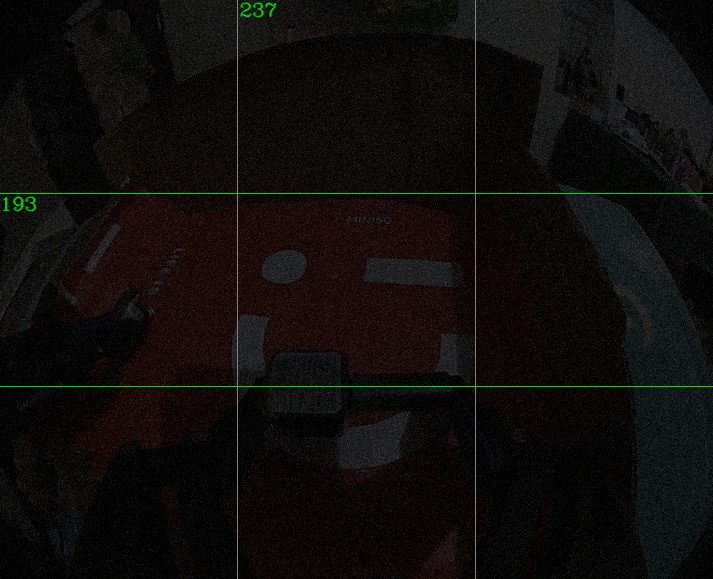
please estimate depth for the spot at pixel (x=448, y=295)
0.161m
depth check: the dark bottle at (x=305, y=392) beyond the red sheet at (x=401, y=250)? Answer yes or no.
no
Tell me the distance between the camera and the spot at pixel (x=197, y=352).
0.146m
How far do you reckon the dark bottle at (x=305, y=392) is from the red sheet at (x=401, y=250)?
0.125m
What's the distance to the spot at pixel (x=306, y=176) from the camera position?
0.202m
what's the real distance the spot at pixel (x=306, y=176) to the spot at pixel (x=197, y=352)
0.158m
